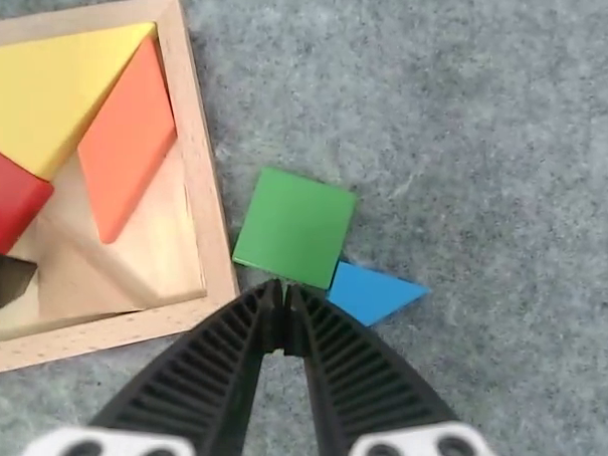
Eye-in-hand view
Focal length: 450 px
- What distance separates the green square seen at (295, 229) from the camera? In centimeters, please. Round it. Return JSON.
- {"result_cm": 16}
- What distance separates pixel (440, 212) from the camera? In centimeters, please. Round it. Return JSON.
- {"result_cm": 17}
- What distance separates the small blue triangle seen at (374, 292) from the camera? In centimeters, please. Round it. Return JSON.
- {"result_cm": 16}
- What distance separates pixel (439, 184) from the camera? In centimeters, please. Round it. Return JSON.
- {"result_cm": 17}
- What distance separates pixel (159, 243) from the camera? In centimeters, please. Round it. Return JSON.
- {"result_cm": 17}
